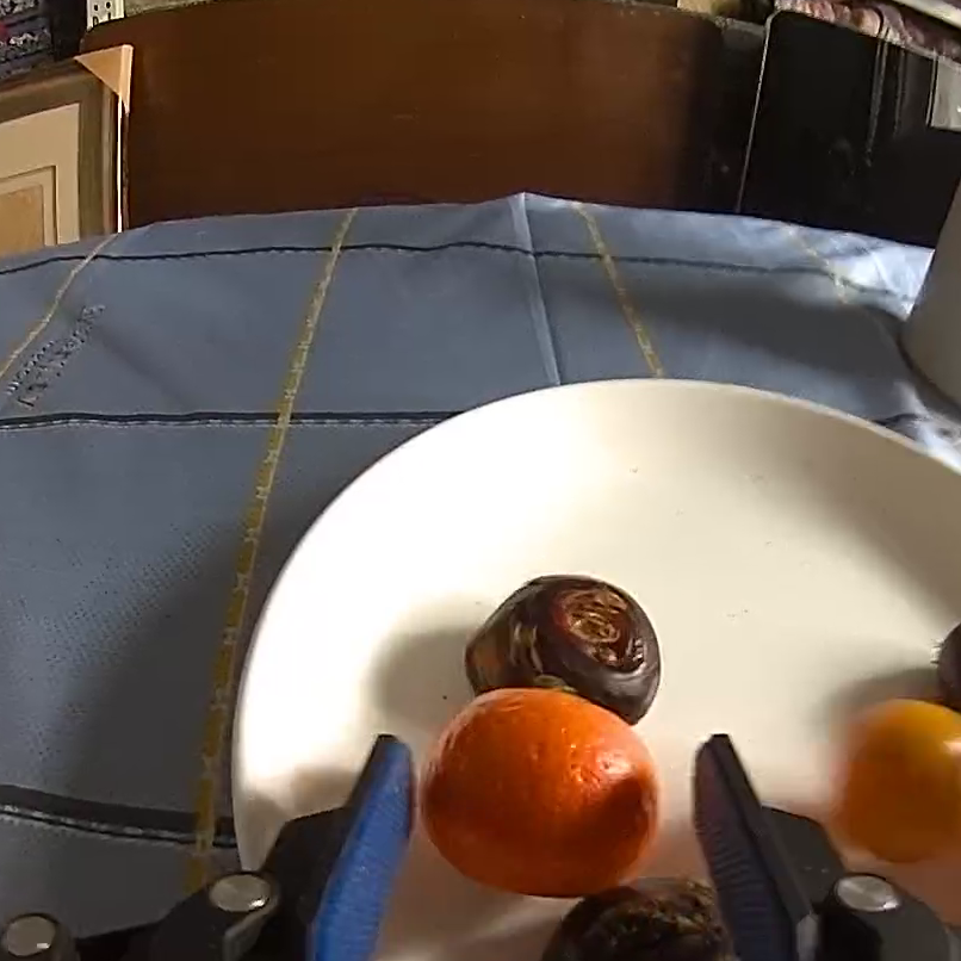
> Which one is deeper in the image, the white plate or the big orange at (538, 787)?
the white plate
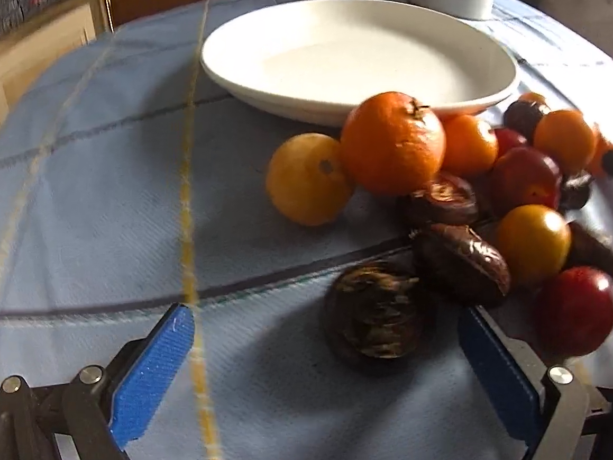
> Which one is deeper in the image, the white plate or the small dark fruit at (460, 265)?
the white plate
